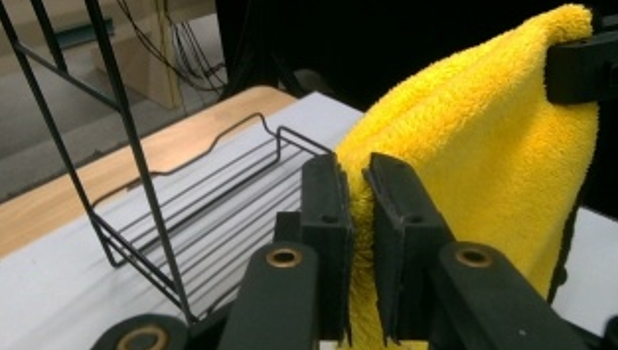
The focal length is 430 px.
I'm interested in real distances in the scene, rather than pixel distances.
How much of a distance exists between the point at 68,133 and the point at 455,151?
5.619 feet

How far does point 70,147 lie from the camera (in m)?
1.49

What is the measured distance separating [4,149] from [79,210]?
1.34 metres

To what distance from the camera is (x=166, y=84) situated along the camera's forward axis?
1657 mm

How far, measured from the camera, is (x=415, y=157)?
11.5 centimetres

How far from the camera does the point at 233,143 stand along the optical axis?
49.0cm

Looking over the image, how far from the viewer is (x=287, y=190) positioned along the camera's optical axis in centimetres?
42.9

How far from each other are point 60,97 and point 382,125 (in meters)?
1.95

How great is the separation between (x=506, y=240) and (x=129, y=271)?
29.1 cm

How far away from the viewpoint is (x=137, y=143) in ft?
0.61

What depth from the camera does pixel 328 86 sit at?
160.9cm

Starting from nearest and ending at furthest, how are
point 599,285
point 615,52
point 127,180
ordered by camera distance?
point 615,52 < point 599,285 < point 127,180

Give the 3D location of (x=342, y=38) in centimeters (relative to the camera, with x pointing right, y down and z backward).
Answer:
(11.6, -46.8, -145.9)

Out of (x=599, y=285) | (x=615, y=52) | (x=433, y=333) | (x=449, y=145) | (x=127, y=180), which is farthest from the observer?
(x=127, y=180)

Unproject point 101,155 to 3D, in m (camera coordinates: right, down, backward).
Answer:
(-0.709, -0.069, -1.465)

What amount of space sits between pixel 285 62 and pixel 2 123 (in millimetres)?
1081

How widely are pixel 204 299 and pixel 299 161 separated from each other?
0.19m

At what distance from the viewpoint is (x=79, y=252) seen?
1.179 ft

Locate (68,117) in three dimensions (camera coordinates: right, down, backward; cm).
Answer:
(-92.6, -22.1, -164.0)

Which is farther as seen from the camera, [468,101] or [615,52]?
[615,52]

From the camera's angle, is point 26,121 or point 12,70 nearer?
point 12,70

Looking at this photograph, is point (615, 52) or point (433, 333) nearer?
point (433, 333)

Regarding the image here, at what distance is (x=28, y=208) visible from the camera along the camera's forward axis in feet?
1.39
